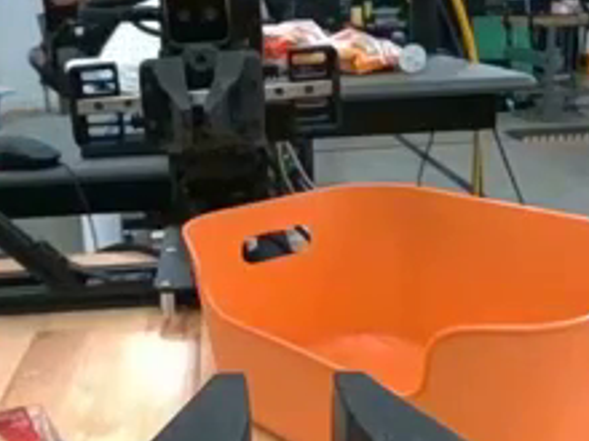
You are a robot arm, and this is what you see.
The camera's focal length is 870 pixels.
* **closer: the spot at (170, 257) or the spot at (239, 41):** spot at (239, 41)
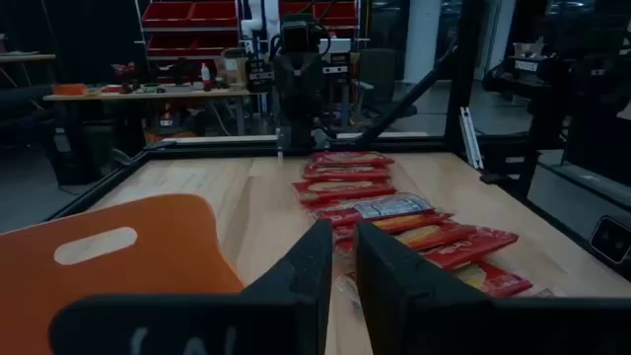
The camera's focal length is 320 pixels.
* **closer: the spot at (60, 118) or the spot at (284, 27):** spot at (284, 27)
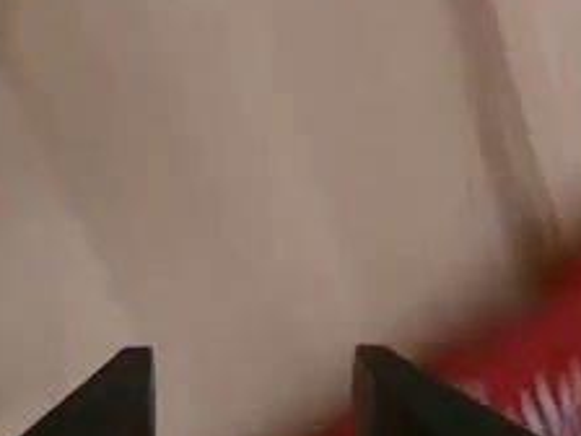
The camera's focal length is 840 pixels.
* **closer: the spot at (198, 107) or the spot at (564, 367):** spot at (198, 107)
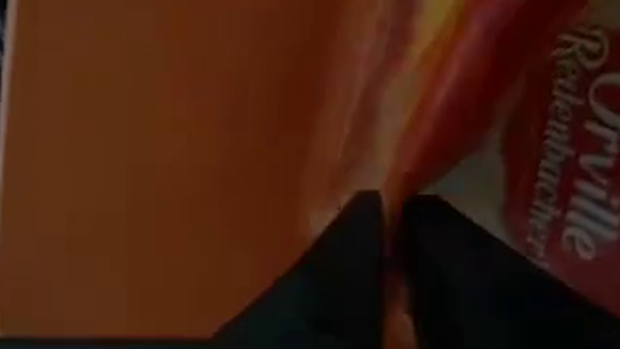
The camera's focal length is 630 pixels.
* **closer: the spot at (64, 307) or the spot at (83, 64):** spot at (83, 64)
